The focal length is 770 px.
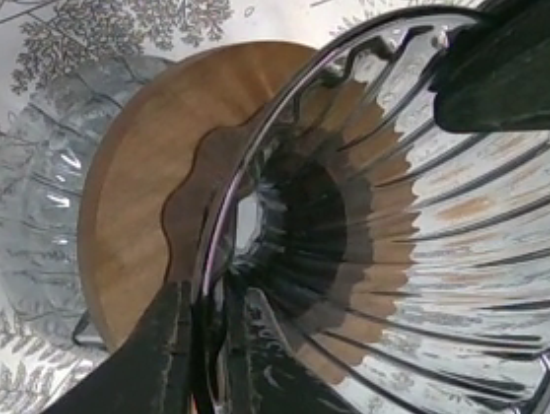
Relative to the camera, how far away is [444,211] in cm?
20.1

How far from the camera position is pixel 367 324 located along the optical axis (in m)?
0.200

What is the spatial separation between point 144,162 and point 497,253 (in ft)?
0.299

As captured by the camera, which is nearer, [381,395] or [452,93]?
[452,93]

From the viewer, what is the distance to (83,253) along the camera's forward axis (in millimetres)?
180

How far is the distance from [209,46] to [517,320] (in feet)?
0.549

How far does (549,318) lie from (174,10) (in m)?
0.179

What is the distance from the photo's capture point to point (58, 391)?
0.090 m

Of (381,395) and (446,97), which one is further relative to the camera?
(381,395)

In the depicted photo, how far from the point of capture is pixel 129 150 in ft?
0.593

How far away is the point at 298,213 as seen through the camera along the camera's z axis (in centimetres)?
20.2

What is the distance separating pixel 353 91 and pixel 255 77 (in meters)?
0.030

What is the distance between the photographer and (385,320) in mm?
200

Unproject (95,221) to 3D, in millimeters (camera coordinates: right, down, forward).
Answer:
(-42, 3, 177)

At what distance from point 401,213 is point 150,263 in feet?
0.219

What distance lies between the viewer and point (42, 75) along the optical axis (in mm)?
267

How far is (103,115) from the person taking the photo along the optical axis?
281mm

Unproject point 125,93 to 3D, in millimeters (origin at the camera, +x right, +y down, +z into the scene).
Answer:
(-56, -43, 286)

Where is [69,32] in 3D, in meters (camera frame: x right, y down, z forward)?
(-0.074, -0.063, 0.271)
